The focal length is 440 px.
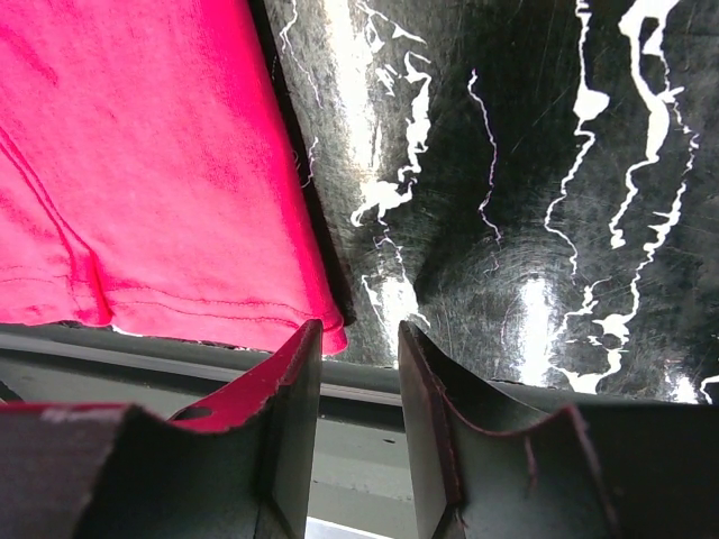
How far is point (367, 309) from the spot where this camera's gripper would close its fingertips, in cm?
1.5

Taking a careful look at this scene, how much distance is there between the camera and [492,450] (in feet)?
0.15

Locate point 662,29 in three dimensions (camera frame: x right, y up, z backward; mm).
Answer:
(59, 49, -87)

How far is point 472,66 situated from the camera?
101mm

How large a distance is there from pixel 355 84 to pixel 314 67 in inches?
0.46

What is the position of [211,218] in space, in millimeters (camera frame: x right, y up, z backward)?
(-53, 19, -152)

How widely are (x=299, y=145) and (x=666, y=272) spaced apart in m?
0.11

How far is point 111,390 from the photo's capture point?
0.28m

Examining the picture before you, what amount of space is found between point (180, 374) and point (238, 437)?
0.21 m

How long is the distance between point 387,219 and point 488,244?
3.1 cm

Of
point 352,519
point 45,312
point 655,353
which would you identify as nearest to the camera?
point 655,353

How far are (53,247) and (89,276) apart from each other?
19 mm

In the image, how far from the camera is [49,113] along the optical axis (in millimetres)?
143

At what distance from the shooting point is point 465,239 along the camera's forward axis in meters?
0.13

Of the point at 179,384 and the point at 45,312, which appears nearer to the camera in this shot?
the point at 45,312

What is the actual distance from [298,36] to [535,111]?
61mm

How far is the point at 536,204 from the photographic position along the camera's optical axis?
0.385 ft

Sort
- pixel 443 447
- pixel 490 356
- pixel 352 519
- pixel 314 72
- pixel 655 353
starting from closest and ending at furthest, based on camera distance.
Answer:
pixel 443 447 → pixel 314 72 → pixel 655 353 → pixel 490 356 → pixel 352 519

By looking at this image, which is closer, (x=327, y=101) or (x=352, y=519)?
(x=327, y=101)

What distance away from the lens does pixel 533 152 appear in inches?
4.30

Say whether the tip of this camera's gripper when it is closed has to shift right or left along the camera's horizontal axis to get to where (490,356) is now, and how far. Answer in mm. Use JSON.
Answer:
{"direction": "right", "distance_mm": 47}

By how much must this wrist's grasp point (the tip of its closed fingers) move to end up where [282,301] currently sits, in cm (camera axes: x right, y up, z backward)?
(-2.8, 0.9, -1.3)

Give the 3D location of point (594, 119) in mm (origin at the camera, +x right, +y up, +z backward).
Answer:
(53, 36, -100)

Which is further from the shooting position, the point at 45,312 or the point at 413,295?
the point at 45,312

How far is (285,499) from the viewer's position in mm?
84

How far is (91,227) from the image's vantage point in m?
0.17

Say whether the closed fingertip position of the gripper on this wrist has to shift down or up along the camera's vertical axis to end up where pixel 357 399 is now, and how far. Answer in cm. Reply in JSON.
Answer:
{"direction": "down", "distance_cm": 4.0}
